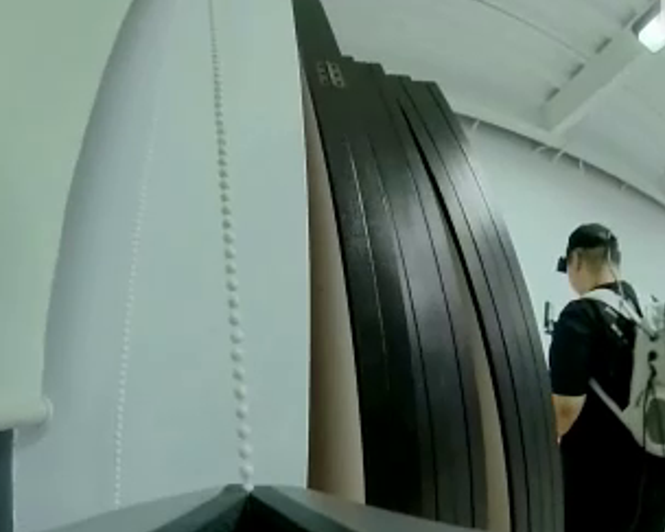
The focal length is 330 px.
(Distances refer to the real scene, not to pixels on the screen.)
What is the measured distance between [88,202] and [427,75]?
7.121 feet

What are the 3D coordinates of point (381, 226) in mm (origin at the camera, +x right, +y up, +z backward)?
(56, 45, -388)

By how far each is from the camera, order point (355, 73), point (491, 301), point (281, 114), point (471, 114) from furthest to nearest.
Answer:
point (471, 114) > point (355, 73) > point (491, 301) > point (281, 114)

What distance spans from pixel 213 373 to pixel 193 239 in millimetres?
112

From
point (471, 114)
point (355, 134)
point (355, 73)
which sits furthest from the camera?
point (471, 114)

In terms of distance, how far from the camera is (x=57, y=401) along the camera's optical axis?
0.583 feet

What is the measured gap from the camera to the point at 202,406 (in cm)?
21.5

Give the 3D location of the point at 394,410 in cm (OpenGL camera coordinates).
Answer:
(6.8, -14.2, -32.0)

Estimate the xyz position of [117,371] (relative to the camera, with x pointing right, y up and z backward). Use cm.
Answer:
(-16.0, -7.6, -20.3)

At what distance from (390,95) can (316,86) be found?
27.3 centimetres

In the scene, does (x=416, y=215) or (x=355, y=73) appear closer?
(x=416, y=215)

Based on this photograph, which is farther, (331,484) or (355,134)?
(355,134)

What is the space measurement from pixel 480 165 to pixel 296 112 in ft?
1.476

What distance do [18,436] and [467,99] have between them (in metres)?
2.512

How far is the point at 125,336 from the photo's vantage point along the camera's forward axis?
21.4 centimetres

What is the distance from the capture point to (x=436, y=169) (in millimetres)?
609

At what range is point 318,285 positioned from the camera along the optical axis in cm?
34.0

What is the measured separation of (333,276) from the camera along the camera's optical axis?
0.347 metres

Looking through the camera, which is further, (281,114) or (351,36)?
(351,36)

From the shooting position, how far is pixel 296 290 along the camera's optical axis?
0.888ft

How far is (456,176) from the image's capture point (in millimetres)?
619

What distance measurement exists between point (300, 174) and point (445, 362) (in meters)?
0.332

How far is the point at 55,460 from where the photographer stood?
0.527 feet
